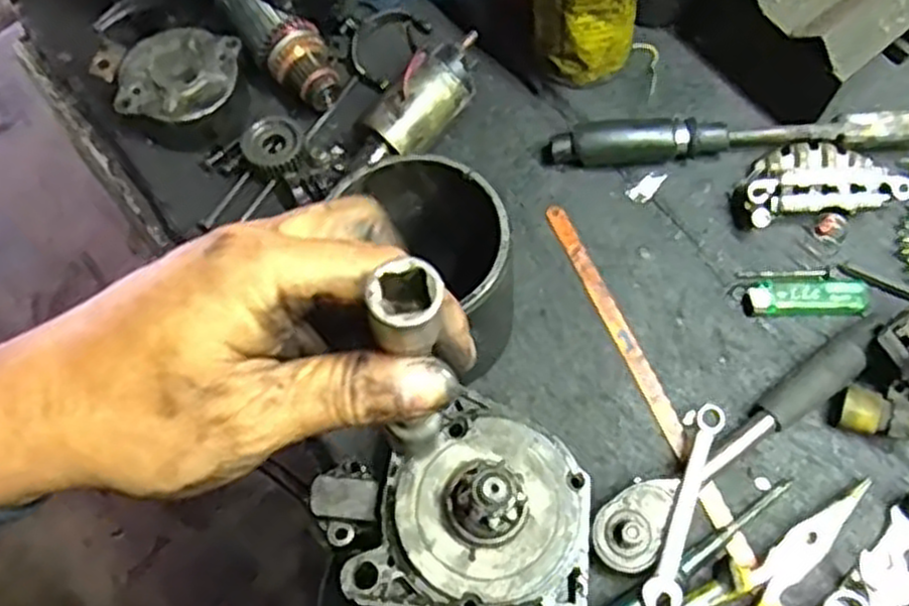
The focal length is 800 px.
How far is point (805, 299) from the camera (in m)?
0.53
